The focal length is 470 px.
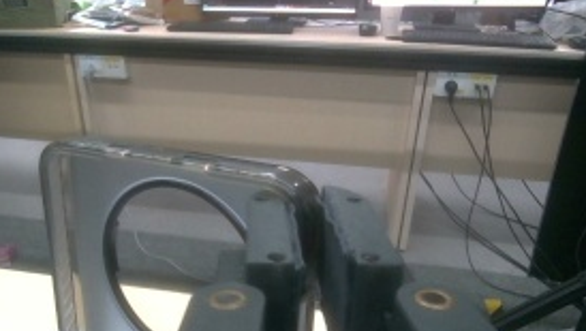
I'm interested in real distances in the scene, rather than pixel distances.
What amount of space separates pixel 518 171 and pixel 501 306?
43.1 centimetres

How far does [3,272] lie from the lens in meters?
0.505

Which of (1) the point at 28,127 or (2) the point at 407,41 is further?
(1) the point at 28,127

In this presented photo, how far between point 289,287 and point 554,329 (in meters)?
1.511

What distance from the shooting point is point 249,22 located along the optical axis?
5.749ft

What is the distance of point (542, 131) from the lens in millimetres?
1472

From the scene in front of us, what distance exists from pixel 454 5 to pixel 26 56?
60.35 inches

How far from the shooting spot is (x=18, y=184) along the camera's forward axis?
2111 millimetres

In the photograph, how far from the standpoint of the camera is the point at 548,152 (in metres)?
1.495

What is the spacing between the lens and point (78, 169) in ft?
0.517

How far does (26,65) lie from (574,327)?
1927mm

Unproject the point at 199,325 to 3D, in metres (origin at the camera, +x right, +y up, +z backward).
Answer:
(-0.013, -0.022, -0.062)

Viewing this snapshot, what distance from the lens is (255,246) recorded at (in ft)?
0.268

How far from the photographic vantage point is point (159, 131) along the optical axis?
1.695 meters

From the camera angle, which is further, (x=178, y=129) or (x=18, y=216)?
(x=18, y=216)

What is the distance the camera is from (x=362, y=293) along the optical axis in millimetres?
76

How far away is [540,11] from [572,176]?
2.487ft

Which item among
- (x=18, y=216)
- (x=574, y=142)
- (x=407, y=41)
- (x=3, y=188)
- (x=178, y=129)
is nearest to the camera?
(x=574, y=142)

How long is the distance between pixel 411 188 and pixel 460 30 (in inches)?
22.10

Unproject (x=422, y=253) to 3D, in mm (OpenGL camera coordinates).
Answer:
(469, -322, -1715)

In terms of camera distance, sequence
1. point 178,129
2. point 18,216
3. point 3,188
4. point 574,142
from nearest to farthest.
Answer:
point 574,142 → point 178,129 → point 18,216 → point 3,188

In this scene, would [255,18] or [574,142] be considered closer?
[574,142]

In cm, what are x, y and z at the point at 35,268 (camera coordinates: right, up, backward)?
(-89.4, -35.5, -153.2)
